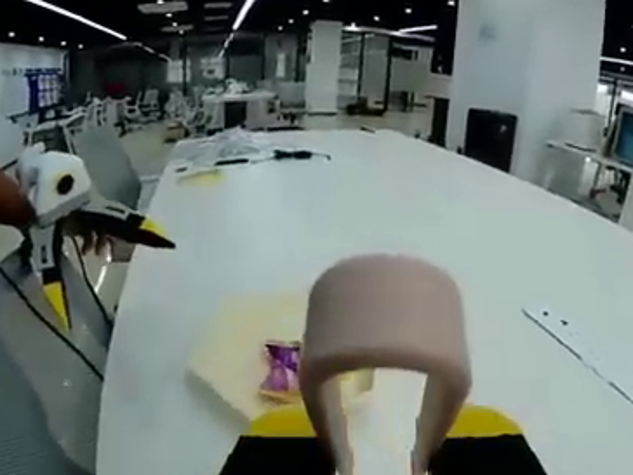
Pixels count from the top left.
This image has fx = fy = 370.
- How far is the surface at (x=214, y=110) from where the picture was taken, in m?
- That's 5.307 m.
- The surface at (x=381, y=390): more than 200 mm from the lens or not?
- yes
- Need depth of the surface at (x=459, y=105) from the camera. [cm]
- Roughly 318.2 cm.
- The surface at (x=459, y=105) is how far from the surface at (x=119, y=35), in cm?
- approx 655.8 cm
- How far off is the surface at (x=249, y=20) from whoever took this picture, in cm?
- I'd estimate 616.8 cm.
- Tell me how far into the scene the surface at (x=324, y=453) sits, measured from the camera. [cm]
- Somewhere near 7.6 cm.
